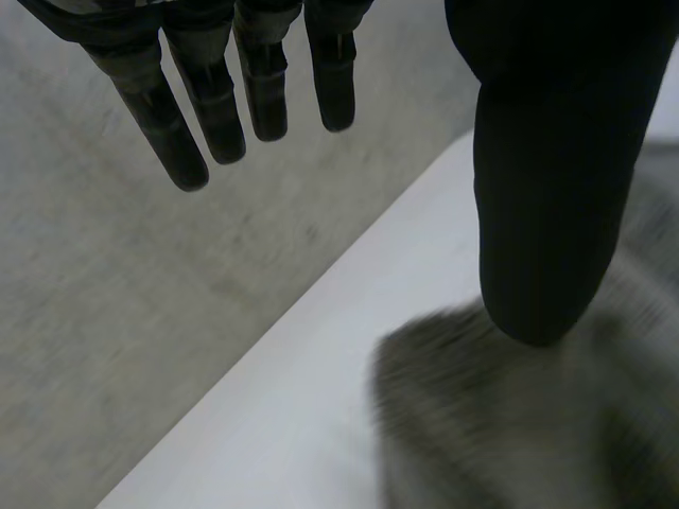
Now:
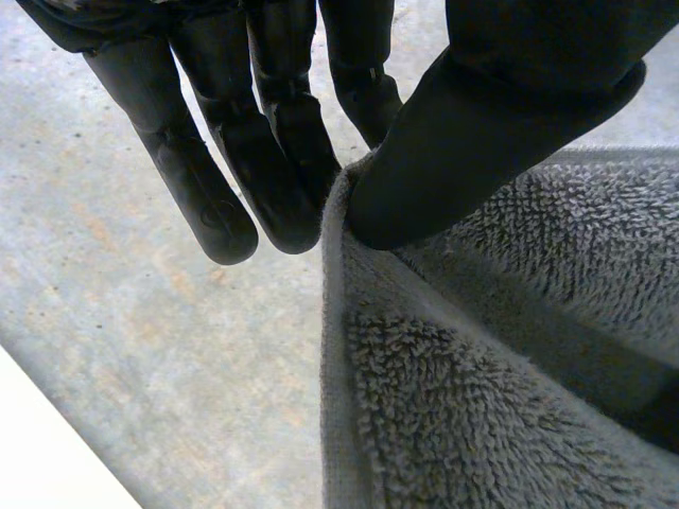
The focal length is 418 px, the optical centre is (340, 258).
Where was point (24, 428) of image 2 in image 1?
out of view
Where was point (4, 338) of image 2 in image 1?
out of view
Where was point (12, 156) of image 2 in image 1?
out of view
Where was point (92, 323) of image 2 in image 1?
out of view
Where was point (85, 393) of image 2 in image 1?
out of view
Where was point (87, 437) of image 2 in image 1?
out of view
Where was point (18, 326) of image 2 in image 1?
out of view
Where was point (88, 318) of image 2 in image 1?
out of view
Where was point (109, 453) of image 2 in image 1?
out of view
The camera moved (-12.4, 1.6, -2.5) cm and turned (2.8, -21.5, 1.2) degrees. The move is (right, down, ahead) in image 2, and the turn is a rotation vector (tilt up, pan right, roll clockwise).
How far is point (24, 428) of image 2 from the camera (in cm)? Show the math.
Match in image 1: out of view, so can't triangulate
Depth ≈ 62.3 cm
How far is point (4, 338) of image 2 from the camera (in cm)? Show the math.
Match in image 1: out of view, so can't triangulate
Depth ≈ 64.8 cm
